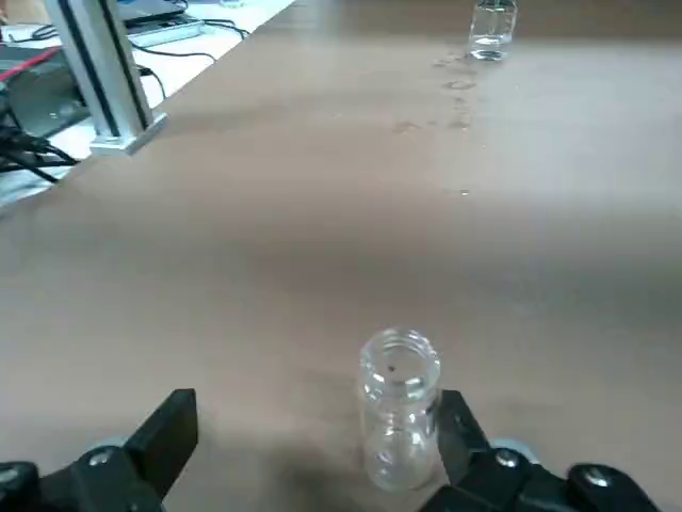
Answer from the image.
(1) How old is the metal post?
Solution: Can't tell from the photo.
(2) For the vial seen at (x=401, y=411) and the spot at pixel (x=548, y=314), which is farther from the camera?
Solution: the spot at pixel (x=548, y=314)
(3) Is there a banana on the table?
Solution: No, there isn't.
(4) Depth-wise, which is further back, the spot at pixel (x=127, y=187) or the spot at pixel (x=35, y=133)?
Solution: the spot at pixel (x=35, y=133)
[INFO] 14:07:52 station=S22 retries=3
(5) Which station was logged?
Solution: S22
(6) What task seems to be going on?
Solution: The gripper seems to be picking up or placing a small glass vial on the table.
